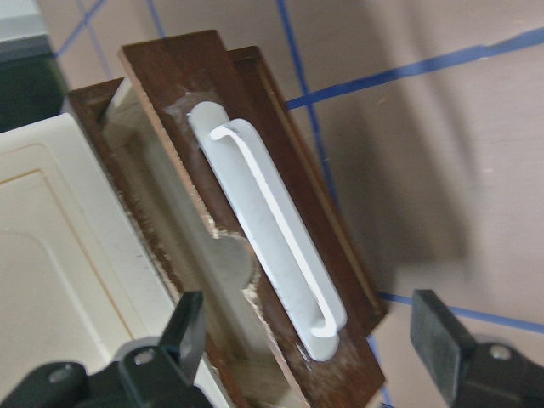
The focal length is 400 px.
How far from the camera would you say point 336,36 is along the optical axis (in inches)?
13.99

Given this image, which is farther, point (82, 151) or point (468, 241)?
point (468, 241)

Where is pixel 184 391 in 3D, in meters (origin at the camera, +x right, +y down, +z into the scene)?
(-0.022, 0.043, 0.090)

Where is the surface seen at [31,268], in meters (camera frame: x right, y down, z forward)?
(-0.175, 0.047, 0.280)

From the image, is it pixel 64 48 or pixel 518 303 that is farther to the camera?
pixel 64 48

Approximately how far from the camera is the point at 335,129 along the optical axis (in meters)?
0.40

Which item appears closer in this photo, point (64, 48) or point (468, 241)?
point (468, 241)

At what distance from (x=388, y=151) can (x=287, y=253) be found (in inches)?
6.11

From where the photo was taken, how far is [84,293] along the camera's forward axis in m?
0.29

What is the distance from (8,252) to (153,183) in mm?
114

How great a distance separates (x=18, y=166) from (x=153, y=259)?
0.12m

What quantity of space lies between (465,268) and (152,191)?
0.950ft

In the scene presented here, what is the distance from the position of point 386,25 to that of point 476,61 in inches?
3.03

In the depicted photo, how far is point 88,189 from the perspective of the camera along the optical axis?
309mm

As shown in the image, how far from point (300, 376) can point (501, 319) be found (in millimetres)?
208

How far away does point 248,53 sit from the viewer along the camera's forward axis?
0.42 metres

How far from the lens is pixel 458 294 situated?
0.39 metres

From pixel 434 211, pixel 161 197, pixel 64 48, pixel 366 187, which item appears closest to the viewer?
pixel 161 197

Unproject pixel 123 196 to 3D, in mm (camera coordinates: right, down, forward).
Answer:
(-124, -5, 318)

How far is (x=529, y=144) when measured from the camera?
284 millimetres

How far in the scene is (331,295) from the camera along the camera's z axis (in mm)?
269

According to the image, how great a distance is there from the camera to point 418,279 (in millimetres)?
413

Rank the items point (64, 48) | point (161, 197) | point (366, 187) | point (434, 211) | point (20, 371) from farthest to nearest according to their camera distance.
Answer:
point (64, 48) → point (366, 187) → point (434, 211) → point (161, 197) → point (20, 371)
